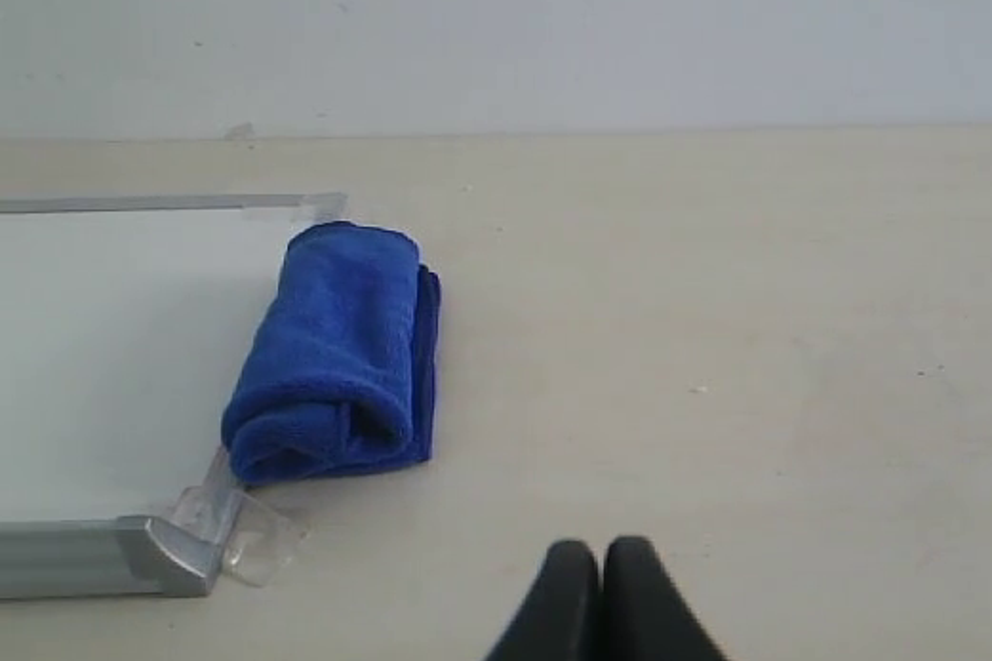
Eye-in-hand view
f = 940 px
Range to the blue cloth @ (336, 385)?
~0.357 m
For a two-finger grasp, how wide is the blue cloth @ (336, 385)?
~0.079 m
